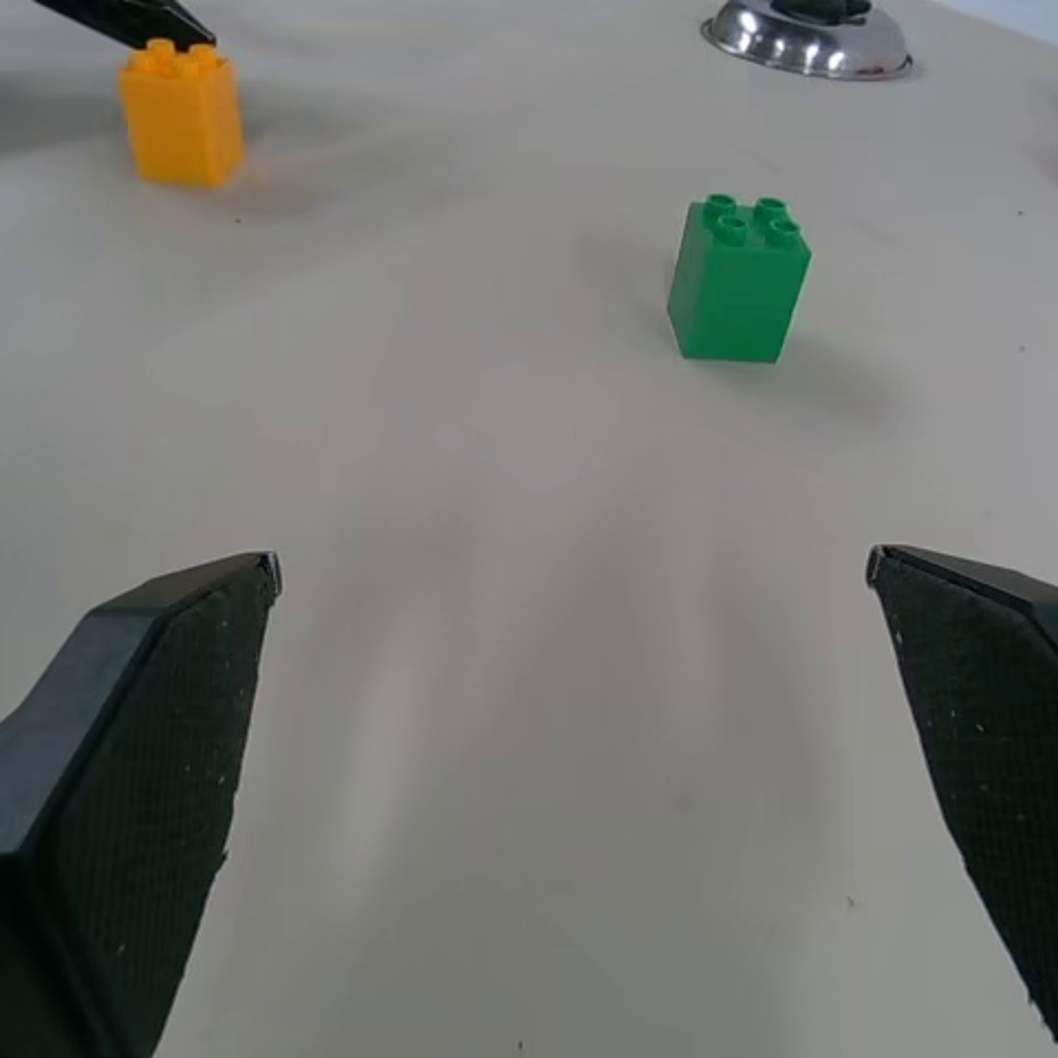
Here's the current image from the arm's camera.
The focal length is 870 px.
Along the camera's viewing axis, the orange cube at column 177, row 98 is 30.0 cm out.
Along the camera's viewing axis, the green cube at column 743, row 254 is 25.4 cm out.
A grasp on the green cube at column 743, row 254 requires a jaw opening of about 3.9 cm.
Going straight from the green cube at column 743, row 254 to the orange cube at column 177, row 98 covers 20.4 cm.
